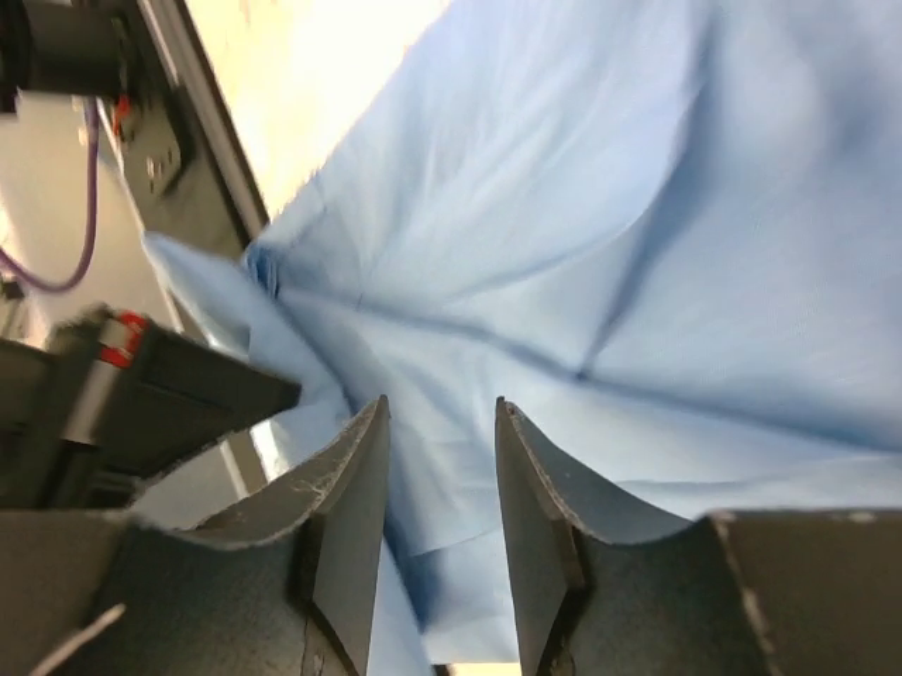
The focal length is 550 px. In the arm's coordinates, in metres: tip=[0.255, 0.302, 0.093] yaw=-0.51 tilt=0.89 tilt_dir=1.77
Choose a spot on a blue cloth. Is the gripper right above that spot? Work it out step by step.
Blue cloth: pixel (612, 214)
Where the gripper would land: (581, 352)
Offset right in the image ≈ 0.010 m
Offset up in the image ≈ 0.052 m
Image right, in the arm's axes = (cos(yaw), sin(yaw)) = (cos(-0.51), sin(-0.51)) = (0.873, -0.488)
Image up, in the arm's axes = (-sin(yaw), cos(yaw)) = (0.488, 0.873)
Move = offset right × image right + offset up × image up = 0.010 × (0.873, -0.488) + 0.052 × (0.488, 0.873) = (0.034, 0.041) m
Target = tip + move = (0.255, 0.302) + (0.034, 0.041) = (0.289, 0.343) m
Length of the move = √(0.034² + 0.041²) = 0.053 m
Lined up (within 0.02 m)? 0.053 ≥ 0.02, so no
